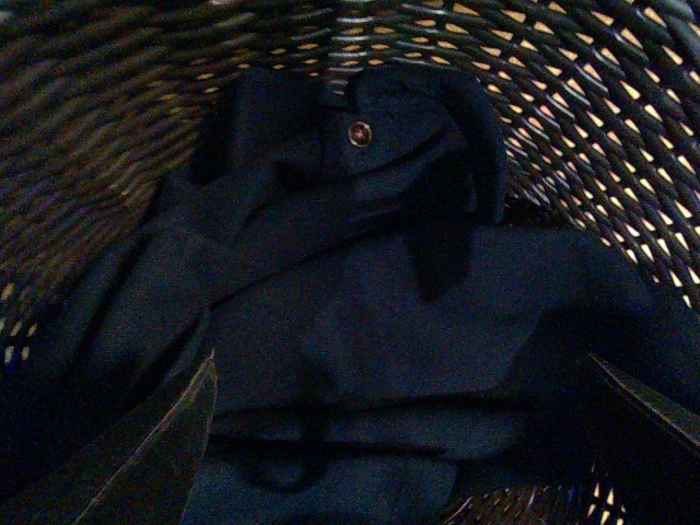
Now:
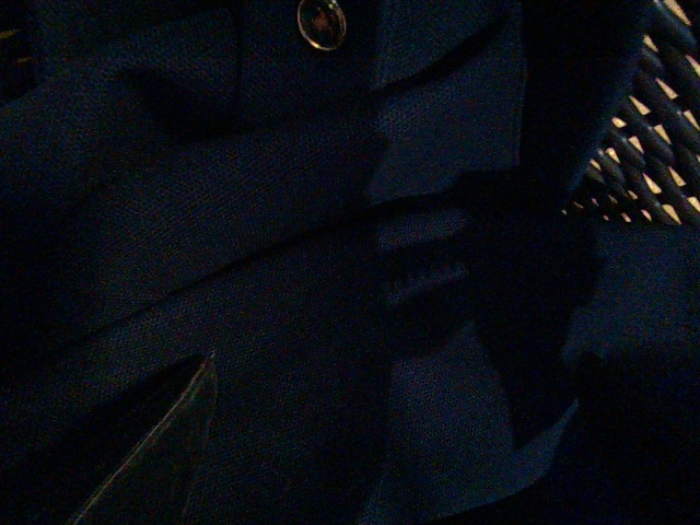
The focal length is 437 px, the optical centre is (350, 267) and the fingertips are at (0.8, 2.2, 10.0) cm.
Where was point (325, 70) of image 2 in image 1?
[361, 155]
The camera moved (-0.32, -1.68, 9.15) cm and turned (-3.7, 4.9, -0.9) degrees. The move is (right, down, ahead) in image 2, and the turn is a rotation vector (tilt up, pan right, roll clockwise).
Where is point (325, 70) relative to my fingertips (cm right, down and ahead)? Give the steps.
In image 1: (361, 155)
Lens distortion: small
Without the rotation = (361, 155) rotated by (3.7, -4.9, 0.9) degrees = (325, 124)
Shift in y = 124 − 70 = 54 px
Pixels from centre = 124 − 267 = -143 px
Depth = (focal length × move down − pixels from centre × move ahead) / shift = (437 × (-1.68) − (-143) × 9.15) / 54 = (-734.16 − (-1308.45)) / 54 = 574.29 / 54 = 10.6 cm
Right of the camera = (x − centre x) × depth / focal length = (325 − 350) × 10.6 / 437 = -0.6 cm
Down from the camera = (y − centre y) × depth / focal length = (70 − 267) × 10.6 / 437 = -4.8 cm
From the fingertips = (right, down, depth) − fingertips = (-0.6, -4.8, 10.6) − (0.8, 2.2, 10.0) = (-1.4, -7.0, 0.6) cm
Is that point where the fingertips would close? no
